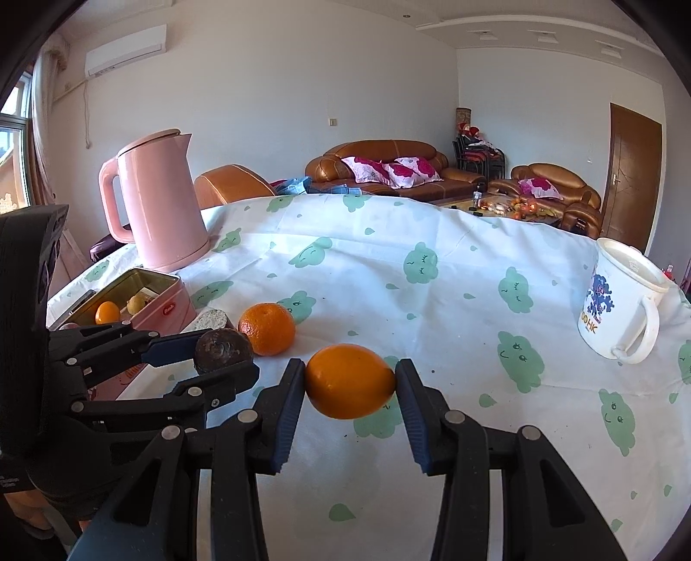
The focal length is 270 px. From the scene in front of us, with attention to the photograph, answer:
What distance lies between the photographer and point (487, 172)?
306.5 centimetres

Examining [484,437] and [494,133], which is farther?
[494,133]

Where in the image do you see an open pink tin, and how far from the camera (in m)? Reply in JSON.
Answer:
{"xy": [166, 309], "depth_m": 0.220}

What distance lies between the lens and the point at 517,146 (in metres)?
2.897

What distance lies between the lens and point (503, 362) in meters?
0.185

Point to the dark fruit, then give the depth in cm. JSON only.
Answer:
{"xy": [222, 351], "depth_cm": 14.6}

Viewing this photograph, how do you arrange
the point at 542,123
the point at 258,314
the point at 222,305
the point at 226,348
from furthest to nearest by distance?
the point at 542,123, the point at 222,305, the point at 258,314, the point at 226,348

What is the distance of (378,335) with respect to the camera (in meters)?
0.224

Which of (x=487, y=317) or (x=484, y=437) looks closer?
(x=484, y=437)

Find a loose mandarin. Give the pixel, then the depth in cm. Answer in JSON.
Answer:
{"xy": [267, 329], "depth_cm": 19.7}

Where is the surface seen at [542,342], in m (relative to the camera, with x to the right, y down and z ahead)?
(0.181, 0.042, 0.197)

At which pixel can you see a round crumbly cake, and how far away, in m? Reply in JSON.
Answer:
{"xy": [212, 319], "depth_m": 0.202}

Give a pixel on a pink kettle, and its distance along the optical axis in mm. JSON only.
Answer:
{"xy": [161, 207], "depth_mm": 319}

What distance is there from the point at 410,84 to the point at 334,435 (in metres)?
4.030

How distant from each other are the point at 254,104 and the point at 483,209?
7.314 feet

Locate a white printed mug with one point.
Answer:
(622, 302)

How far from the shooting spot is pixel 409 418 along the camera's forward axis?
0.091 meters

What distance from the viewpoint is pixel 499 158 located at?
3.052 metres

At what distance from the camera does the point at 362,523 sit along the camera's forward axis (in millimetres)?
102

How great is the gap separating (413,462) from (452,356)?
94 millimetres

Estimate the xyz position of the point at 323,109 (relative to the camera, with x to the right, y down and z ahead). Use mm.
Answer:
(-269, -2021, 2324)

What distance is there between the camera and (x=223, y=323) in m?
0.199

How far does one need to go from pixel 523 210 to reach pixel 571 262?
65.80 inches
